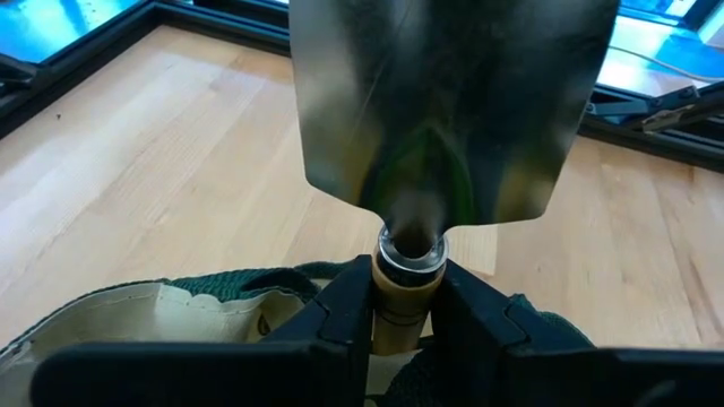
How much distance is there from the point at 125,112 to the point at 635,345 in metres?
0.423

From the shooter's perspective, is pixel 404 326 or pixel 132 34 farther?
pixel 132 34

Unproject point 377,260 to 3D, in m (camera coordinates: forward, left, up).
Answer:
(0.084, -0.003, -0.012)

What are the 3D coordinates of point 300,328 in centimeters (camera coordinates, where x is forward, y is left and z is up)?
(6.3, 1.1, -2.1)

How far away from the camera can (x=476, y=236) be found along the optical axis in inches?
10.76

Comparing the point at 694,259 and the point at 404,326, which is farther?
the point at 694,259

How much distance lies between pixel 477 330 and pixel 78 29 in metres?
0.441

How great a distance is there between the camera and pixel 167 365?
0.035m

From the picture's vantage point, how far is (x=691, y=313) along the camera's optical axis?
0.255 meters

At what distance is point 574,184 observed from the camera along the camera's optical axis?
0.321m

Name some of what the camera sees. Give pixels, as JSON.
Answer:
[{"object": "trowel", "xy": [440, 102]}]

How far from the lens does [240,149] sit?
29.9cm

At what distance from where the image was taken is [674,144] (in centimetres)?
34.9

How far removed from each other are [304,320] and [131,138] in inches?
11.69

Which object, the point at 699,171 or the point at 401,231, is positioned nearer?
the point at 401,231

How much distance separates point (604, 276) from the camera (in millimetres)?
265

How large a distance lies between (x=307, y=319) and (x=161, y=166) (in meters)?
0.263

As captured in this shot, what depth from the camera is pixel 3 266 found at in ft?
0.718
